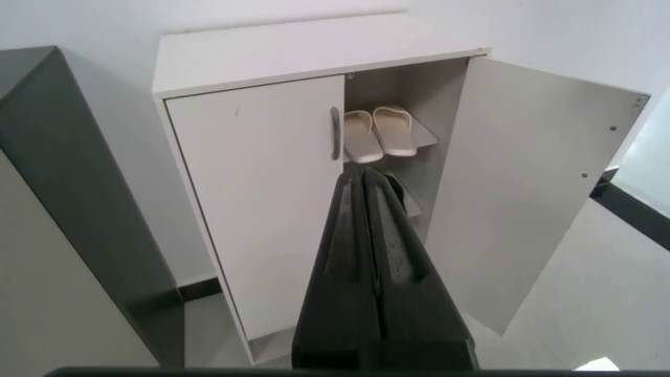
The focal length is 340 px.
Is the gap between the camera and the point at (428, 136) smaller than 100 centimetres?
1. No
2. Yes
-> 2
